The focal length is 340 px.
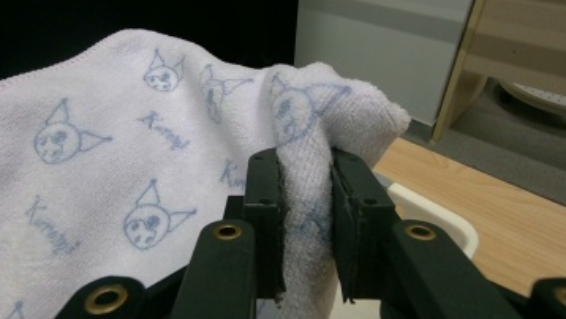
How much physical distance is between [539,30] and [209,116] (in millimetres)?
1263

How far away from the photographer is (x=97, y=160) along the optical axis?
0.124 meters

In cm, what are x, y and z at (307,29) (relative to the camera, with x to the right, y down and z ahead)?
(10.4, -56.0, 147.0)

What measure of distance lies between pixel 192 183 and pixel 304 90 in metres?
0.052

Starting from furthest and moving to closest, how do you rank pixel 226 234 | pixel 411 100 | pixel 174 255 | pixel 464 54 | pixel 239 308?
pixel 411 100 > pixel 464 54 > pixel 174 255 > pixel 226 234 > pixel 239 308

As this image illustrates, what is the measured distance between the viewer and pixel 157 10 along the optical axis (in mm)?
929

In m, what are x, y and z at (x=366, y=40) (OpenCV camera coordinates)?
(0.326, -0.470, 1.355)

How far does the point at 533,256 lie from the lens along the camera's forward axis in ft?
0.992

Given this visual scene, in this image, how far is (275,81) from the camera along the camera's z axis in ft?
0.376

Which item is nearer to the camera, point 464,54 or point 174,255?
point 174,255

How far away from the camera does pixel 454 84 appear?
126.6 cm

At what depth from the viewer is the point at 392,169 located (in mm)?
393

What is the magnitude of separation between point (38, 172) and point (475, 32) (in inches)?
52.39

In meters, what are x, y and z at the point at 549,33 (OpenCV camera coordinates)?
(0.790, -0.374, 1.032)

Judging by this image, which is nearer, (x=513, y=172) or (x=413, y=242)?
(x=413, y=242)

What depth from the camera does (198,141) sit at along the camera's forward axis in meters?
0.136

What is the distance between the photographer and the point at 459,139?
1435mm

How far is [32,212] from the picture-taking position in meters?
0.112

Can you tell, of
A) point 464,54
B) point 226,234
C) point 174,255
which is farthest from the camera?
point 464,54

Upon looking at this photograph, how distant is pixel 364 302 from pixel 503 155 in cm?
135.8

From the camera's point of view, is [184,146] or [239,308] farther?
[184,146]

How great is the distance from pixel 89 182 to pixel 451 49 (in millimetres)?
1328

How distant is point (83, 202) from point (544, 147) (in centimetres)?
169.5
